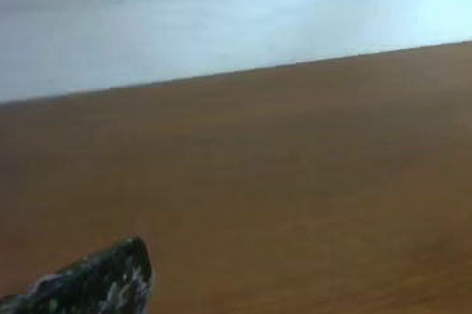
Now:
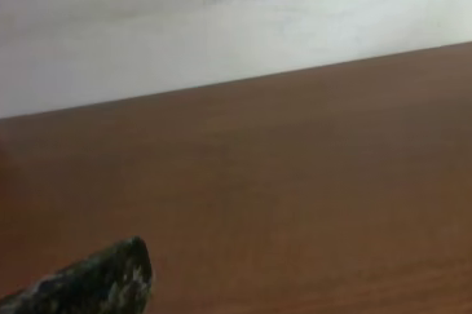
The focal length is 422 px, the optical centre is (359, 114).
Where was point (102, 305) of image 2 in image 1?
on the gripper
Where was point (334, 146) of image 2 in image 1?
[237, 154]
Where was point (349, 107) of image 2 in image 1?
[257, 114]
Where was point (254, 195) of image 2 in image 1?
[148, 206]
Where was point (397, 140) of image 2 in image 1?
[302, 147]
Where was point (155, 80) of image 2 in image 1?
[45, 83]
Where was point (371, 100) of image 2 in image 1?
[280, 107]
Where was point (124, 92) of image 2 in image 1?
[6, 95]
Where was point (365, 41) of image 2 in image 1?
[277, 48]
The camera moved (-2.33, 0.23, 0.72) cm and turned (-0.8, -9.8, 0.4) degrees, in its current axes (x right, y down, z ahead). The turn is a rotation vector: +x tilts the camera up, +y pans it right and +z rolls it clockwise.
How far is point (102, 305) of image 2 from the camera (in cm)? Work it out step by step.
Match in image 1: it moves with the camera, so can't triangulate
Estimated depth ≈ 7.6 cm
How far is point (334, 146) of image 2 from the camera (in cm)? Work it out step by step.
Match in image 1: (237, 154)
Lens distortion: small
Without the rotation = (237, 154) rotated by (0.8, 9.8, -0.4) degrees = (313, 147)
Disparity in x = 313 − 334 = -21 px
Pixels from centre = 313 − 359 = -46 px
Depth = (focal length × move right − pixels from centre × move ahead) / disparity = (422 × (-2.33) − (-46) × 0.72) / (-21) = (-983.26 − (-33.12)) / (-21) = -950.14 / (-21) = 45.2 cm
